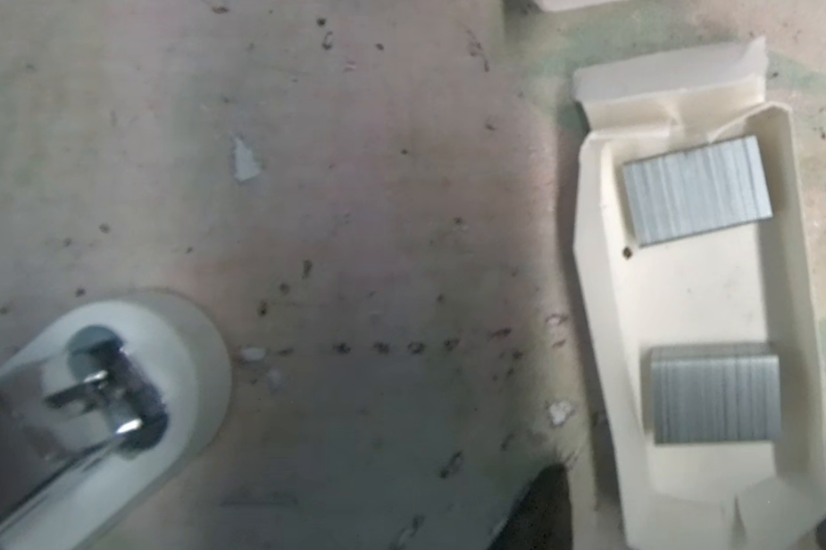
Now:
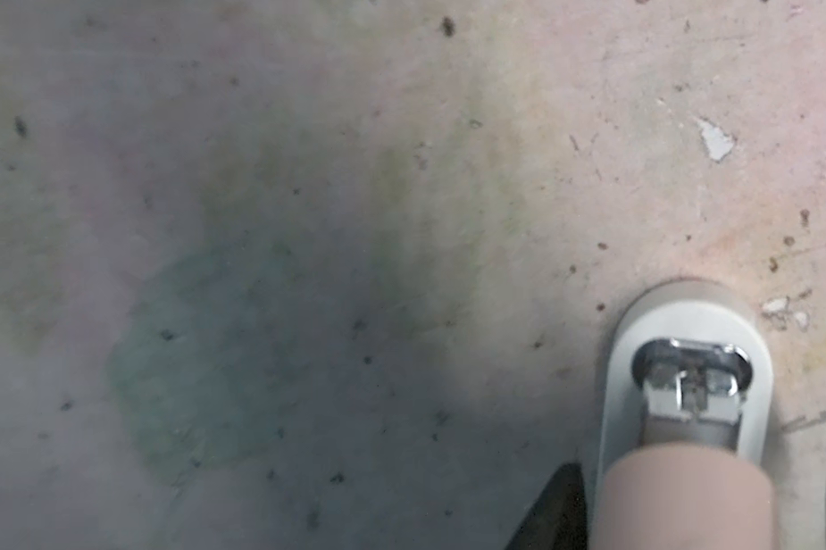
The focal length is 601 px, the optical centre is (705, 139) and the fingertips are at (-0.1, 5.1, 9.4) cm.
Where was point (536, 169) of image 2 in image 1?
[69, 130]
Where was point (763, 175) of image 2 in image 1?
[279, 211]
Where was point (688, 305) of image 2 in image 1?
[135, 313]
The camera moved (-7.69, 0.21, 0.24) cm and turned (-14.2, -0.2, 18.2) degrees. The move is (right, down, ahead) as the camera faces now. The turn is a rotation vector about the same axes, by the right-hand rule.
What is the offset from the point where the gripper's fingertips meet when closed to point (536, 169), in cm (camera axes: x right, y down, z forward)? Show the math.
Same point in image 1: (69, 130)
Lens distortion: small
With the camera's turn undone = (69, 130) rotated by (14.2, 0.2, -18.2) degrees = (83, 181)
Shift in x = 83 - 536 = -453 px
Pixels from centre = 83 - 705 = -622 px
Depth = (focal length × move right - pixels from centre × move ahead) / shift = (601 × (-7.69) - (-622) × 0.24) / (-453) = (-4621.69 - (-149.28)) / (-453) = -4472.41 / (-453) = 9.9 cm
Right of the camera = (x - centre x) × depth / focal length = (536 - 705) × 9.9 / 601 = -2.8 cm
Down from the camera = (y - centre y) × depth / focal length = (169 - 139) × 9.9 / 601 = 0.5 cm
From the fingertips = (right, down, depth) - fingertips = (-2.8, 0.5, 9.9) - (-0.1, 5.1, 9.4) = (-2.7, -4.6, 0.5) cm
Would closing now pinch that exact spot? no
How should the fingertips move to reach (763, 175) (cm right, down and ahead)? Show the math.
Same point in image 1: (279, 211)
Lens distortion: small
With the camera's turn undone = (279, 211) rotated by (14.2, 0.2, -18.2) degrees = (312, 190)
Shift in x = 312 - 763 = -451 px
Pixels from centre = 312 - 705 = -393 px
Depth = (focal length × move right - pixels from centre × move ahead) / shift = (601 × (-7.69) - (-393) × 0.24) / (-451) = (-4621.69 - (-94.32)) / (-451) = -4527.37 / (-451) = 10.0 cm
Right of the camera = (x - centre x) × depth / focal length = (763 - 705) × 10.0 / 601 = 1.0 cm
Down from the camera = (y - centre y) × depth / focal length = (175 - 139) × 10.0 / 601 = 0.6 cm
From the fingertips = (right, down, depth) - fingertips = (1.0, 0.6, 10.0) - (-0.1, 5.1, 9.4) = (1.1, -4.5, 0.6) cm
Would closing now pinch that exact spot? no
